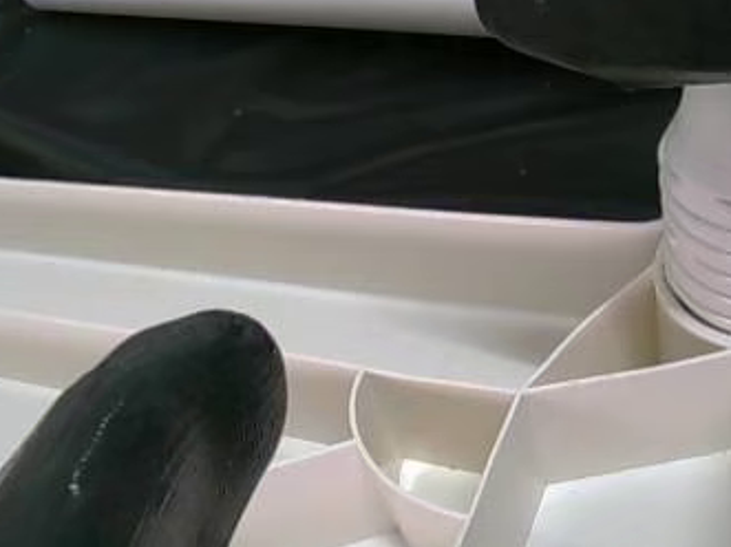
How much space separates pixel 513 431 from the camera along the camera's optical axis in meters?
0.189

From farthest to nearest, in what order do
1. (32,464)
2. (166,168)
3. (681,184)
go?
(166,168)
(681,184)
(32,464)

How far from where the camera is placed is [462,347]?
230 millimetres

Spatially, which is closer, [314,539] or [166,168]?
[314,539]

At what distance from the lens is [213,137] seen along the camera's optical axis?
1.192 ft

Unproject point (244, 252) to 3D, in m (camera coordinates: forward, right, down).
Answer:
(0.273, -0.035, -0.006)

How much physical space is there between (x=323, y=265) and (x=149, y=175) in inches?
4.68

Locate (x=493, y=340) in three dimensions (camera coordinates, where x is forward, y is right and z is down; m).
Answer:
(0.228, 0.033, 0.017)

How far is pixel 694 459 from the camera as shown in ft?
0.604

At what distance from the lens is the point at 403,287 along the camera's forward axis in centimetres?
25.0

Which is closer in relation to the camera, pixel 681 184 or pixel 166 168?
pixel 681 184

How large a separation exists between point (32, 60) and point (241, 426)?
17.20 inches

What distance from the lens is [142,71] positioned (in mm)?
429

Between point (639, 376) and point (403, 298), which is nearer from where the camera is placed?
point (639, 376)

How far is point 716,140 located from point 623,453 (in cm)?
6.9

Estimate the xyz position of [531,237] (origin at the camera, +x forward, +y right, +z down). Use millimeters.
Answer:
(222, 42, -9)

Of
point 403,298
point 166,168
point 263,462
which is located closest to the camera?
point 263,462

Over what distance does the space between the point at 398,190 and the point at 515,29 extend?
0.499ft

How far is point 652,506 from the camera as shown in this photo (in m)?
0.179

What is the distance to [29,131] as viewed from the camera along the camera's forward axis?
15.92 inches

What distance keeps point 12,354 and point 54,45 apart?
0.257 m

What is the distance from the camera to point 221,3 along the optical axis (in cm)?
42.1

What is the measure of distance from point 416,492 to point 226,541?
0.388 ft
